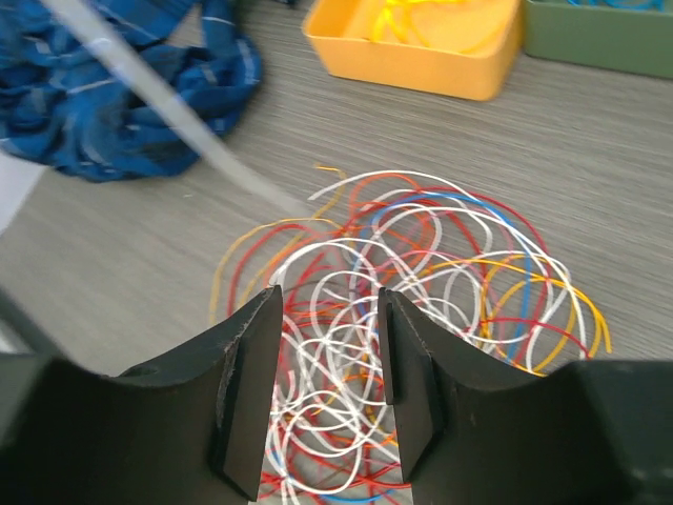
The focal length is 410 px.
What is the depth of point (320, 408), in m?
0.324
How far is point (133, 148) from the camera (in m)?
0.396
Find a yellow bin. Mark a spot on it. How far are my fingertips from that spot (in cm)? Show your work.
Where the fingertips would meet: at (330, 301), depth ≈ 14.9 cm
Yellow bin: at (461, 55), depth ≈ 31.2 cm
Ahead = object depth − fingertip depth = 31.2 − 14.9 = 16.3 cm
Right of the fingertips ≈ 9.7 cm
Down from the fingertips ≈ -16.8 cm
Distance = √(ahead² + right² + down²) = √(16.3² + 9.7² + (-16.8)²) = 25.3 cm
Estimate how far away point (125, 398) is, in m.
0.045
